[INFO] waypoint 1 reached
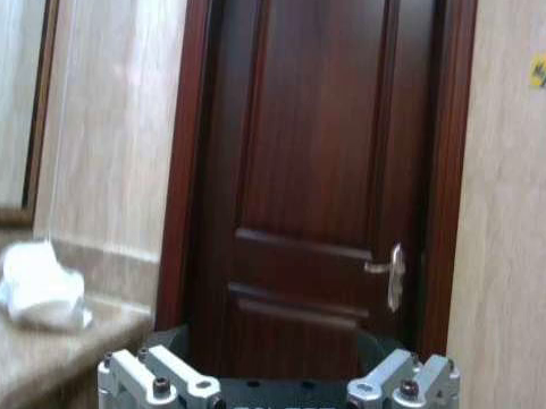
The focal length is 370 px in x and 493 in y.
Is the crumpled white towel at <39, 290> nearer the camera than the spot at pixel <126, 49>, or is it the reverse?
The crumpled white towel at <39, 290>.
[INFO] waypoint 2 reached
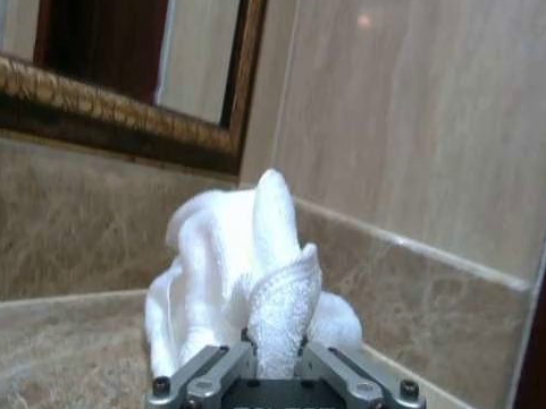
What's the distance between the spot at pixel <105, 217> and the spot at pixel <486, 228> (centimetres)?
Roughly 40.7cm.
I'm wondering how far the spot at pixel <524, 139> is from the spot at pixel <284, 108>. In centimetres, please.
Roughly 31.3cm.
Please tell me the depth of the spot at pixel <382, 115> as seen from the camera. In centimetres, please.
Roughly 49.9cm.
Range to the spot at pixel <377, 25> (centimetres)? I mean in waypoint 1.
Roughly 115.0cm.
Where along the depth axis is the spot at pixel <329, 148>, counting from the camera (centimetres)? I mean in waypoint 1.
Roughly 113.6cm.
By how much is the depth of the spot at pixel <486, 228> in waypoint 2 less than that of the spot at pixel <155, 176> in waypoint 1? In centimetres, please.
65.0cm.
